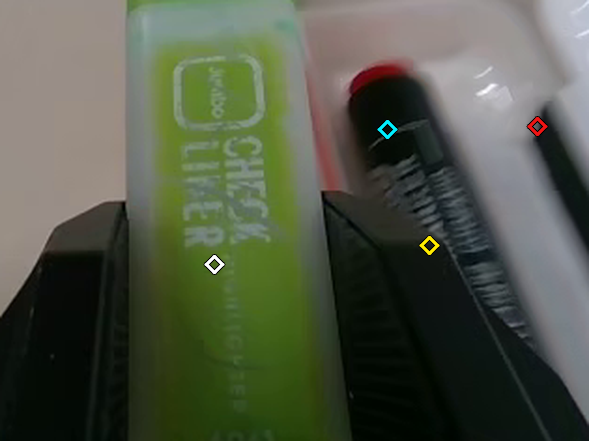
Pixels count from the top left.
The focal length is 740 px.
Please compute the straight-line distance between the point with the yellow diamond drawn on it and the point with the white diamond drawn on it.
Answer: 2.4 centimetres
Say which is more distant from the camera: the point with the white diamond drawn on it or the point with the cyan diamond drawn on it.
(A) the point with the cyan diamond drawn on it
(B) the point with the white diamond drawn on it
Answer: A
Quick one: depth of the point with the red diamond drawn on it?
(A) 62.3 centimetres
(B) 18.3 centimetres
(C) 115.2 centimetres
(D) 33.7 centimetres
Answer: B
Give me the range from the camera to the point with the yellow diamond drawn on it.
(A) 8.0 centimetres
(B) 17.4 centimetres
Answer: A
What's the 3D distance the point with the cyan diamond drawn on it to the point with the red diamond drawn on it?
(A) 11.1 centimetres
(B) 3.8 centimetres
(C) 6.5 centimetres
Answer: B
